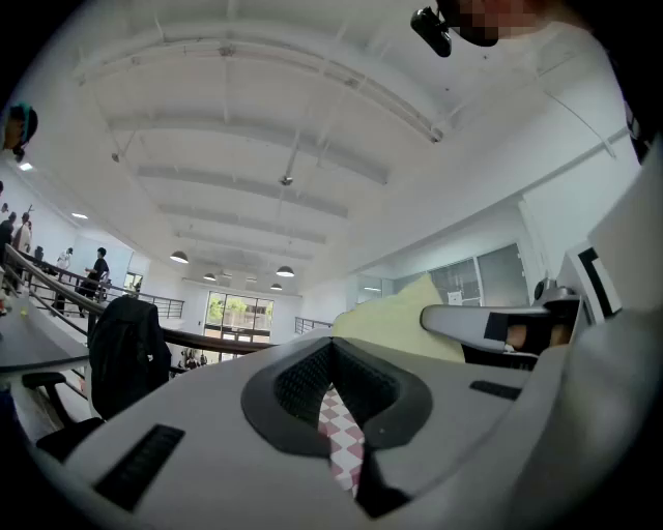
**Question:** Distance of pixel (289, 247) from the lens? Round it.
**Answer:** 5.2 metres.

**Question:** need distance pixel (373, 277) to pixel (413, 192)
Round it.
**Answer:** 2.7 metres.

**Question:** What's the camera's distance to pixel (184, 301)? Round it.
**Answer:** 5.1 metres.

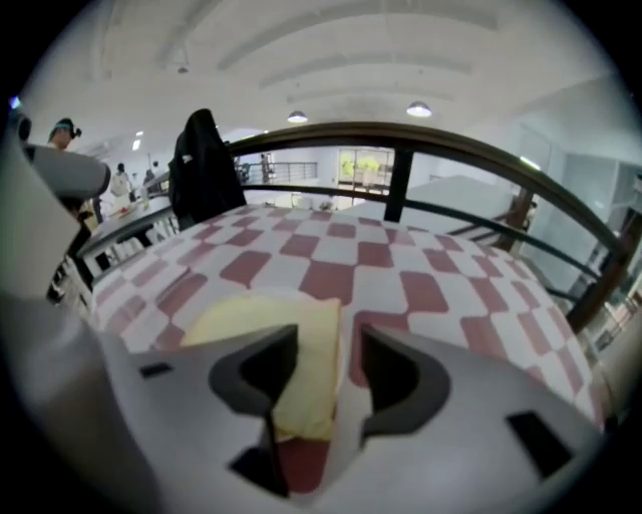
**Question:** Distance of pixel (301, 138) from the lens? Round it.
**Answer:** 0.5 metres.

**Question:** need distance pixel (275, 217) to pixel (405, 126)
Round it.
**Answer:** 0.5 metres.

**Question:** What's the camera's distance to pixel (298, 280)? Round it.
**Answer:** 0.2 metres.

